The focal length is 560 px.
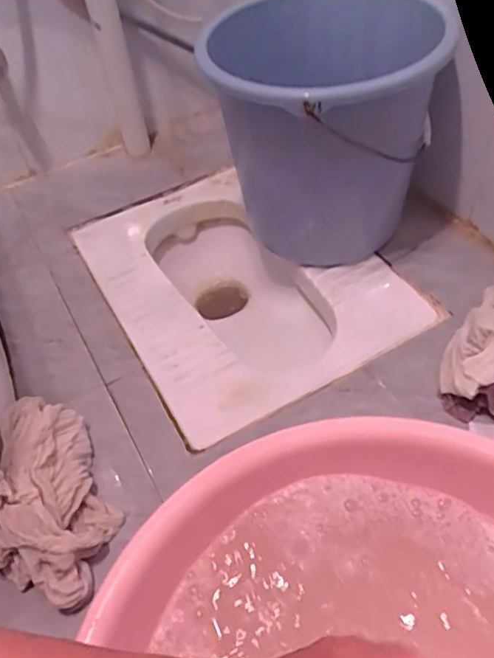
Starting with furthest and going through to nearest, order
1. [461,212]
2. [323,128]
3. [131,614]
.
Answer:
[461,212] → [323,128] → [131,614]

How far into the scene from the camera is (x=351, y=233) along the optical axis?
0.836 meters

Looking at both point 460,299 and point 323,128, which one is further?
point 460,299

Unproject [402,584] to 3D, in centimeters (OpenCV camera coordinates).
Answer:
(12.9, 21.2, 47.2)

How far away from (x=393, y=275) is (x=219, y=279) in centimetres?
37.2

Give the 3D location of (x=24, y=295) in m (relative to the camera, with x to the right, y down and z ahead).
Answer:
(-0.370, -0.056, 0.930)

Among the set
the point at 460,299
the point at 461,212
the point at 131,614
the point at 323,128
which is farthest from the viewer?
the point at 461,212

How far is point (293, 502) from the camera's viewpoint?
1.652 ft

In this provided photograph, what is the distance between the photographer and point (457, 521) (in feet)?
1.645

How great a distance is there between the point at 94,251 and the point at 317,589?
69.4 cm

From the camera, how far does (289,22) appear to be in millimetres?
789

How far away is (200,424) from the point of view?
71.4 cm

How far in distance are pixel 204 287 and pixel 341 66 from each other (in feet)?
1.532

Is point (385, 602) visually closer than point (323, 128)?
Yes

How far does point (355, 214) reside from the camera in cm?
80.2

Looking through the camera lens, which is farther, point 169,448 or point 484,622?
point 169,448

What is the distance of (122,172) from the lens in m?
1.179

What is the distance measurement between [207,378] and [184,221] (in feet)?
1.327

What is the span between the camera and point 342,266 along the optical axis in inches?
34.74

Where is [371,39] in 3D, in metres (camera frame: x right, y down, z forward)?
(0.201, -0.467, 0.891)

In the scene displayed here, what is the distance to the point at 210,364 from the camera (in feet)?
2.572

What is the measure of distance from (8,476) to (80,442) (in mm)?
93

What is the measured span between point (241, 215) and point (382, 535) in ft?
2.393
